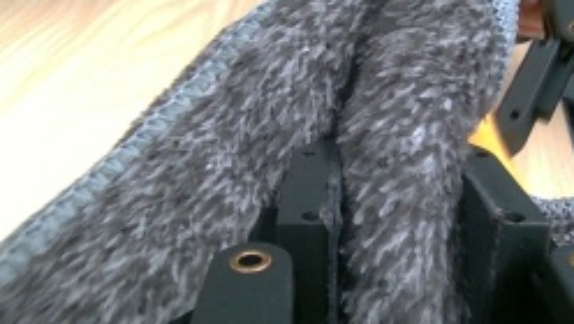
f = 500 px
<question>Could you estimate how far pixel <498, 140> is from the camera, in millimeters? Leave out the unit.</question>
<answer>142</answer>
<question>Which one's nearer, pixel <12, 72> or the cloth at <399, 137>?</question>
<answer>cloth at <399, 137></answer>
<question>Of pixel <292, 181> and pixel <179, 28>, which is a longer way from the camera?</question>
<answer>pixel <179, 28></answer>
